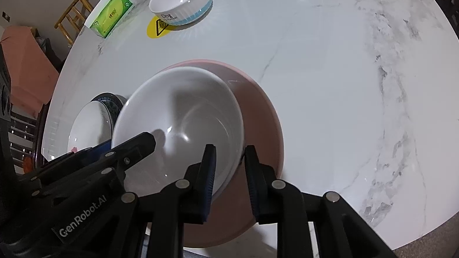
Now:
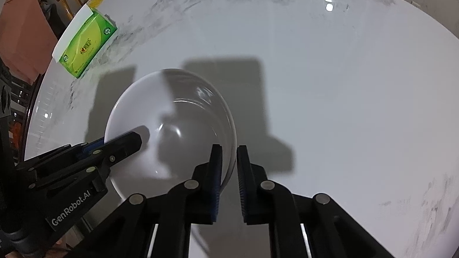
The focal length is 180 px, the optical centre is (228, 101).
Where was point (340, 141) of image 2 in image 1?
out of view
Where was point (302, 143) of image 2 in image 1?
out of view
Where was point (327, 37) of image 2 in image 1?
out of view
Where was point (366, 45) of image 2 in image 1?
out of view
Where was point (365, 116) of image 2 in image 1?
out of view
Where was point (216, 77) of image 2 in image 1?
out of view
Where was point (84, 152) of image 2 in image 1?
on the gripper
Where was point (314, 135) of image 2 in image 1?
out of view
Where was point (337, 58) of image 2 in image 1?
out of view
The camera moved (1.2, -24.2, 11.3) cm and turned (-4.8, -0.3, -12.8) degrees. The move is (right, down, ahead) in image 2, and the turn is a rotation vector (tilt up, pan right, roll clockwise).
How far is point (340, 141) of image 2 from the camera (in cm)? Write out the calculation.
Match in image 1: out of view, so can't triangulate
Estimated depth: about 14.3 cm
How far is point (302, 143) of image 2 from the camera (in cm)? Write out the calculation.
Match in image 1: out of view, so can't triangulate
Estimated depth: about 15.2 cm
